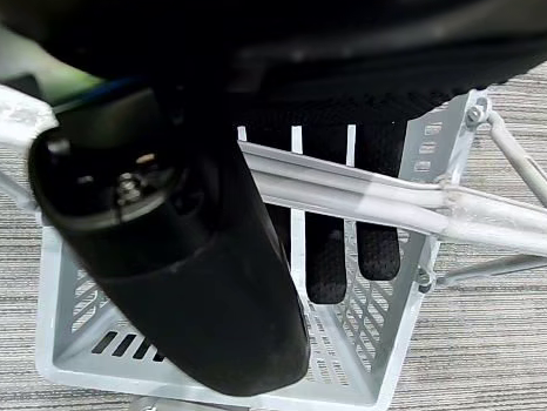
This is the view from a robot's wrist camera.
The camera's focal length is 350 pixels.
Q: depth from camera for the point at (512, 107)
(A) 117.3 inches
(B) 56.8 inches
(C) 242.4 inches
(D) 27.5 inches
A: D
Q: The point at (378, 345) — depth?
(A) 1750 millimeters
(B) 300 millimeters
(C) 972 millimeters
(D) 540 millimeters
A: B
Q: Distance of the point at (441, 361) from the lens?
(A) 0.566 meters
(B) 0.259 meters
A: A
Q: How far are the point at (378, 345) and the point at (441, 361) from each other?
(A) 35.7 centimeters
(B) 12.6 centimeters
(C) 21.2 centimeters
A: A
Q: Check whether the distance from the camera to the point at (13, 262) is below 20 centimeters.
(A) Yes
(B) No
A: B
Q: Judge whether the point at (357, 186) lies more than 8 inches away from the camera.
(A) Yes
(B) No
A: B
